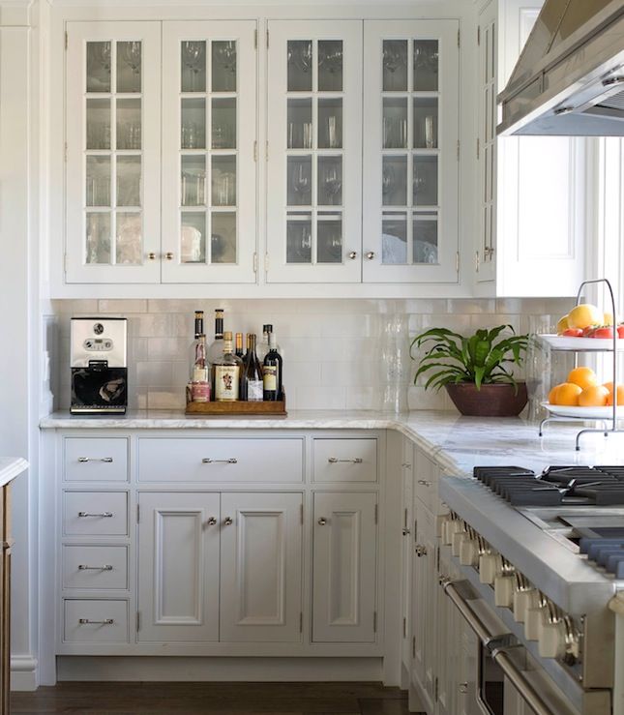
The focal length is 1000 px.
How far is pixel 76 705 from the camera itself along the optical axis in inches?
138

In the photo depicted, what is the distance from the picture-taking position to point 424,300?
420 centimetres

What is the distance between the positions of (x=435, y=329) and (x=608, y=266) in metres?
0.78

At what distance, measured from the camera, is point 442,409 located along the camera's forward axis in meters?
4.19

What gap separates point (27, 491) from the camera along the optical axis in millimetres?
3674

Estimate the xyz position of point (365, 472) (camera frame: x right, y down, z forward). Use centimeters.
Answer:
(20, 43, 371)

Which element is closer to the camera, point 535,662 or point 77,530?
point 535,662

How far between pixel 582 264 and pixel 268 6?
154 centimetres

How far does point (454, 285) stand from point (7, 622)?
2048 mm

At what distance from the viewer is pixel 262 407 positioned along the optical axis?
3.88 metres

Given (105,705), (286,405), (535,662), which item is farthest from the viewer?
(286,405)

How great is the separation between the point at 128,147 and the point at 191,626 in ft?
5.99

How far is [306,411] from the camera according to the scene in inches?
161

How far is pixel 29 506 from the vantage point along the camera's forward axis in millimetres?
3684

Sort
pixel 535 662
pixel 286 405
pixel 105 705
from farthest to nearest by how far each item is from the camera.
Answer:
pixel 286 405 > pixel 105 705 > pixel 535 662

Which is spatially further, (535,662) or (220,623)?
(220,623)

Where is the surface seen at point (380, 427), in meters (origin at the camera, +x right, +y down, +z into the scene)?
(0.25, 0.25, 3.67)

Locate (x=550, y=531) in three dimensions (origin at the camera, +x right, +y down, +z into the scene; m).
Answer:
(0.40, 0.29, 1.68)

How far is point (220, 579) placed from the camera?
3699 millimetres

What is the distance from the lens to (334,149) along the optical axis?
152 inches

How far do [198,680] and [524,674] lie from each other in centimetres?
241

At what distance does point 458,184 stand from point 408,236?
0.90 ft

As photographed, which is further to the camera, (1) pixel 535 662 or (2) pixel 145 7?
(2) pixel 145 7
